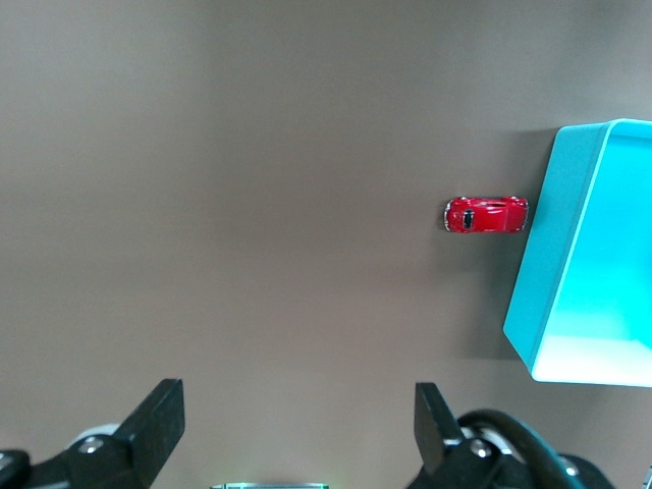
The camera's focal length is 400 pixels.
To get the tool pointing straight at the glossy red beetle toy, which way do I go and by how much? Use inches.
Right by 7.6 in, then up by 2.4 in
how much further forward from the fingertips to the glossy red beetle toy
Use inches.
13.8 in
